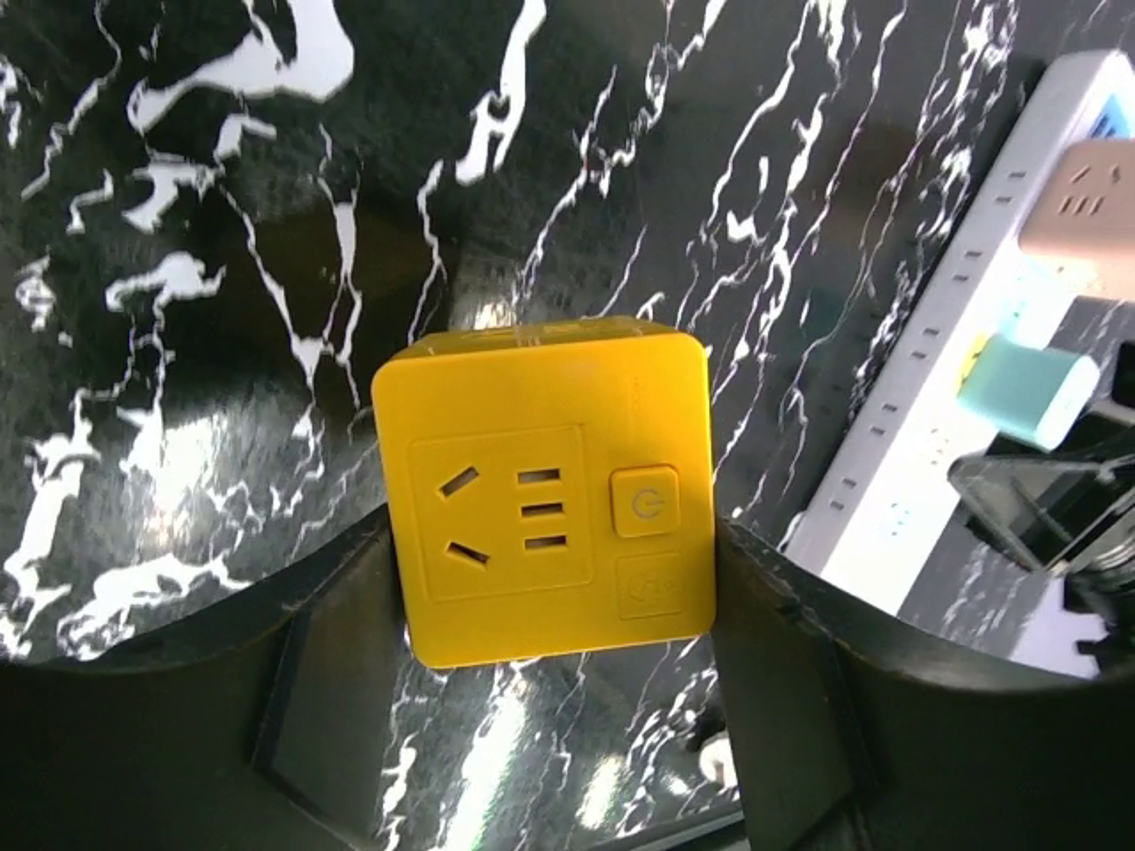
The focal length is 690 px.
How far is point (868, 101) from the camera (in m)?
0.270
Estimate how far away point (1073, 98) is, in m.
0.321
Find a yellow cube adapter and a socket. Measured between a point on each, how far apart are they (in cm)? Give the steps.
Yellow cube adapter: at (545, 447), depth ~ 12.1 cm
Socket: at (880, 509), depth ~ 34.4 cm
Difference across the image ~ 16.3 cm
Depth difference = 34.4 - 12.1 = 22.3 cm
Distance = sqrt(difference across the image**2 + depth difference**2) = sqrt(16.3**2 + 22.3**2) = 27.6 cm
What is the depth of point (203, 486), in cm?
17.3
